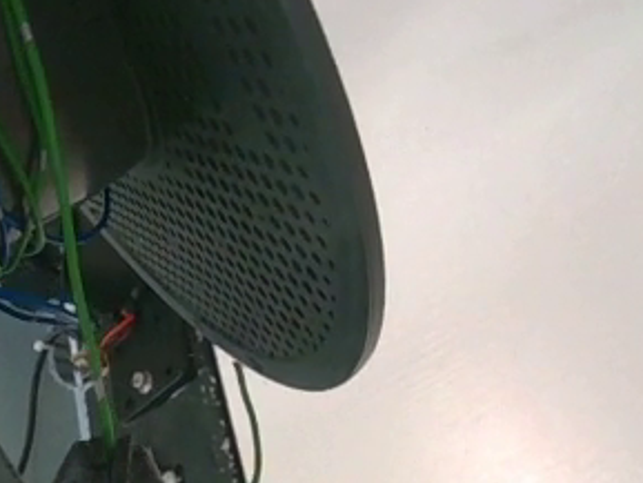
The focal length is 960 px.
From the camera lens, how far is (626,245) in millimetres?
415

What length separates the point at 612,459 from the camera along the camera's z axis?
0.389 m

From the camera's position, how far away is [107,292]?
0.601 metres

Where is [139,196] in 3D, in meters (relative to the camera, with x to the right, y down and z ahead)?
(-0.042, -0.010, 0.217)

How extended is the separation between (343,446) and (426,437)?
0.159 feet

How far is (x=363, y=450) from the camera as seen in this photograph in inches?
18.52

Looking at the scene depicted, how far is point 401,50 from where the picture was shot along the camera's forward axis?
537mm

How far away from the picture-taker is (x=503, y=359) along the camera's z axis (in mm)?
436

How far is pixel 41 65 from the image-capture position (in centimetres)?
15.5

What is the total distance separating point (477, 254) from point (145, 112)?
0.305m

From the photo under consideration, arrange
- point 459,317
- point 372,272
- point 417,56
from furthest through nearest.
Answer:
point 417,56 → point 459,317 → point 372,272

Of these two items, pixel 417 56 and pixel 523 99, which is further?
pixel 417 56

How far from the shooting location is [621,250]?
1.368 ft

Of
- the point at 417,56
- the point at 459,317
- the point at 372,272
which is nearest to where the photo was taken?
the point at 372,272

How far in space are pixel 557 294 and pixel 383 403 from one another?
97mm

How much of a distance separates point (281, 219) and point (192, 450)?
41.7 cm

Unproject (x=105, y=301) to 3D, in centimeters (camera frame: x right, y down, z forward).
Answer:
(-13.8, 3.8, 60.3)

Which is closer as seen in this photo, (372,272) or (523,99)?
(372,272)

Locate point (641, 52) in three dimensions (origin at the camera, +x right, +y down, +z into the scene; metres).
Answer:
(0.128, -0.076, 0.441)

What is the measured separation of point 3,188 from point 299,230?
0.174 feet

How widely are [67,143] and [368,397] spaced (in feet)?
1.089

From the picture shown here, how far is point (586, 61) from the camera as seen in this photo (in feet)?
1.499

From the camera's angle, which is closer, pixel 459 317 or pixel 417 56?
pixel 459 317
